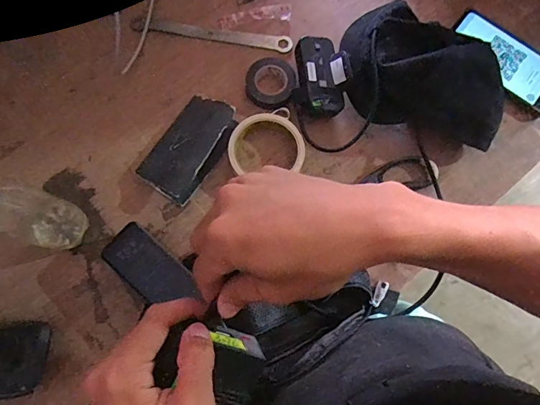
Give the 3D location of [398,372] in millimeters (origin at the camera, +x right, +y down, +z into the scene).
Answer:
(103, 136, 329)

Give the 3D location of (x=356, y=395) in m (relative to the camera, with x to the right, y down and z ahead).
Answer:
(0.068, 0.152, 0.323)

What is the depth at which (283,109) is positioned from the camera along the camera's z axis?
1.737ft

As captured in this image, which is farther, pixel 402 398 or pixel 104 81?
pixel 104 81

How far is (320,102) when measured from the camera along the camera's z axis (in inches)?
19.82

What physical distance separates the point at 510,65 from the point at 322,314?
0.423 m

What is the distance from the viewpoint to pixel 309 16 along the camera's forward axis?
0.581 m

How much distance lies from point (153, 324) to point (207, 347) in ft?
0.131

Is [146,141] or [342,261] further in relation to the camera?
[146,141]

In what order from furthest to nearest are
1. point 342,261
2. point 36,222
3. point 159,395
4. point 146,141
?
1. point 146,141
2. point 36,222
3. point 159,395
4. point 342,261

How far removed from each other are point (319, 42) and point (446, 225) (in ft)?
1.228

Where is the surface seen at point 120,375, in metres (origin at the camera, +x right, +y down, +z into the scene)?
(-0.094, 0.108, 0.256)

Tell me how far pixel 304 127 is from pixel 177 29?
0.224m

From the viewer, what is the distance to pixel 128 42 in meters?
0.555

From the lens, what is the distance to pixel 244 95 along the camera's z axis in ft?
1.804

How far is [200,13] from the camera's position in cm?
56.1

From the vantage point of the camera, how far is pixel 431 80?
1.599 feet

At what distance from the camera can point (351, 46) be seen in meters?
0.526

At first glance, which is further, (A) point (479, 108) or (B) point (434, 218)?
(A) point (479, 108)

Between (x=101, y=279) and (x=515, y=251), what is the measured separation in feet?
1.423

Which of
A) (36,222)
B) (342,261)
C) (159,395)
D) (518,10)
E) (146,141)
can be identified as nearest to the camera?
(342,261)

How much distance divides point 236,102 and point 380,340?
344mm

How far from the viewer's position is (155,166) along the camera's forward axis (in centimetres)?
50.2
